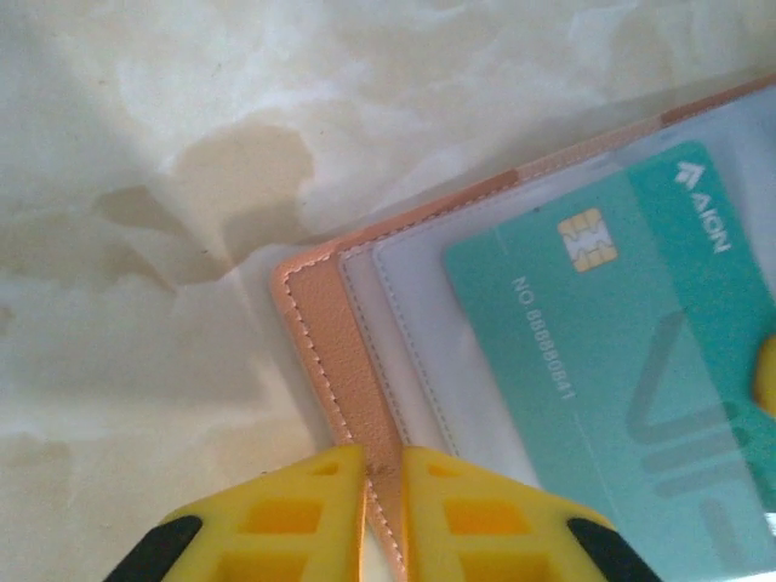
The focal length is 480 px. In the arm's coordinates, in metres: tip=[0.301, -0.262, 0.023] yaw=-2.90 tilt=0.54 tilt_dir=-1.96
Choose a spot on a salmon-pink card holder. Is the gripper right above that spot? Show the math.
Salmon-pink card holder: pixel (334, 365)
Going straight down, the gripper lands at: (374, 458)
Error right in the image ≈ -0.009 m
Error up in the image ≈ 0.020 m
Image right, in the arm's axes = (cos(yaw), sin(yaw)) = (cos(-2.90), sin(-2.90)) = (-0.971, -0.239)
Image up, in the arm's axes = (-sin(yaw), cos(yaw)) = (0.239, -0.971)
Move = error right × image right + error up × image up = -0.009 × (-0.971, -0.239) + 0.020 × (0.239, -0.971) = (0.014, -0.017) m
Goal = tip + move = (0.301, -0.262) + (0.014, -0.017) = (0.315, -0.279) m
Length of the move = √(0.014² + (-0.017)²) = 0.022 m
Lined up (within 0.02 m)? 0.022 ≥ 0.02, so no
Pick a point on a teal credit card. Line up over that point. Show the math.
Teal credit card: pixel (606, 365)
Going straight down, the gripper lands at: (374, 458)
Error right in the image ≈ 0.044 m
Error up in the image ≈ 0.020 m
Image right, in the arm's axes = (cos(yaw), sin(yaw)) = (cos(-2.90), sin(-2.90)) = (-0.971, -0.239)
Image up, in the arm's axes = (-sin(yaw), cos(yaw)) = (0.239, -0.971)
Move = error right × image right + error up × image up = 0.044 × (-0.971, -0.239) + 0.020 × (0.239, -0.971) = (-0.038, -0.030) m
Goal = tip + move = (0.301, -0.262) + (-0.038, -0.030) = (0.263, -0.292) m
Length of the move = √((-0.038)² + (-0.030)²) = 0.048 m
Lined up to begin with (within 0.02 m)? 0.048 ≥ 0.02, so no
